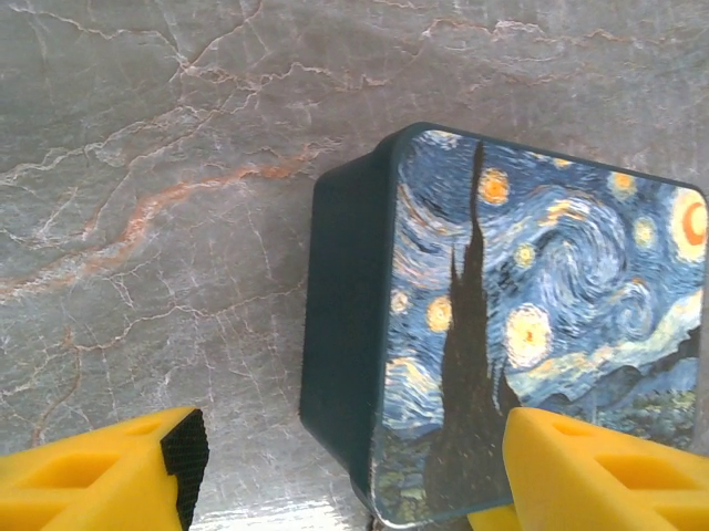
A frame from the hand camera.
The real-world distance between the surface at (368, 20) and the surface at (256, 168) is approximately 0.09 metres.
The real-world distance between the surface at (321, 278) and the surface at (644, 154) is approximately 0.26 metres.
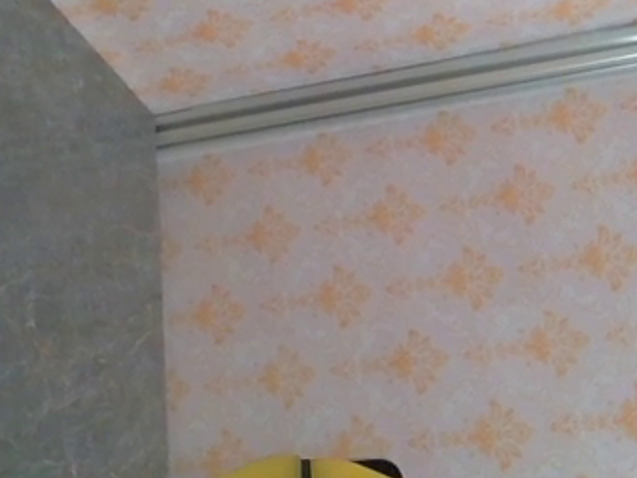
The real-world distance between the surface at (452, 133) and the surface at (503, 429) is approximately 0.28 metres.
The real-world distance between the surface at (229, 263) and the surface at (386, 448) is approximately 0.23 metres.
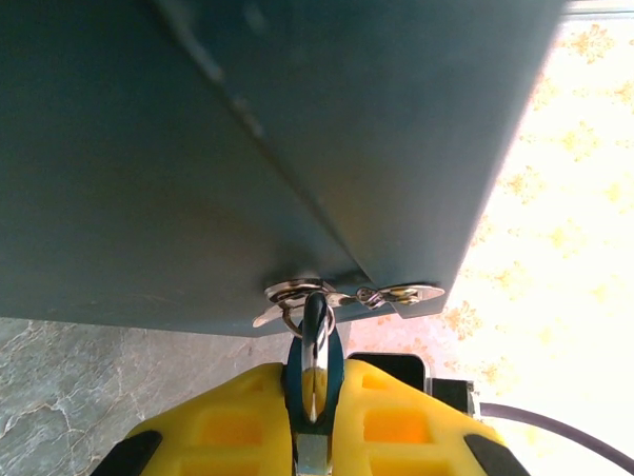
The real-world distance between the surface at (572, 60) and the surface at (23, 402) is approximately 0.74 metres.
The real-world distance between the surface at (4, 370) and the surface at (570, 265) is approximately 0.66 metres.
